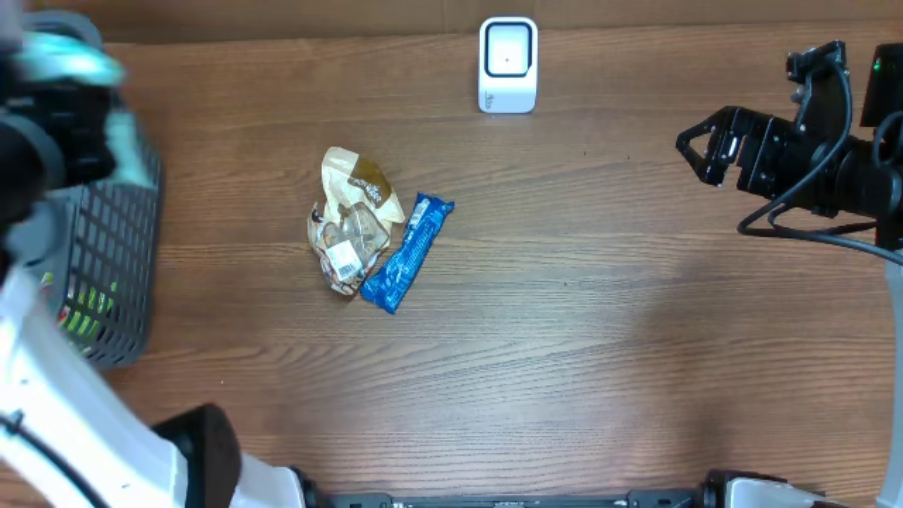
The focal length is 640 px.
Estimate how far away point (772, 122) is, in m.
0.532
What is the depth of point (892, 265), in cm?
41.9
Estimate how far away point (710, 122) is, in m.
0.564
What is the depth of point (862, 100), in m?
0.481
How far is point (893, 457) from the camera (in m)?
0.412
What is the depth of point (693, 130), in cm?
59.4
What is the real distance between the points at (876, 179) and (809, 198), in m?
0.108
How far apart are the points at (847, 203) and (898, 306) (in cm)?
10.5
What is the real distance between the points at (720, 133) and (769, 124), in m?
0.038
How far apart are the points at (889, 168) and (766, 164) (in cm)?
12.9
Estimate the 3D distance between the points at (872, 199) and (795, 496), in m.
0.287
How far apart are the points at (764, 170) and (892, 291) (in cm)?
15.5
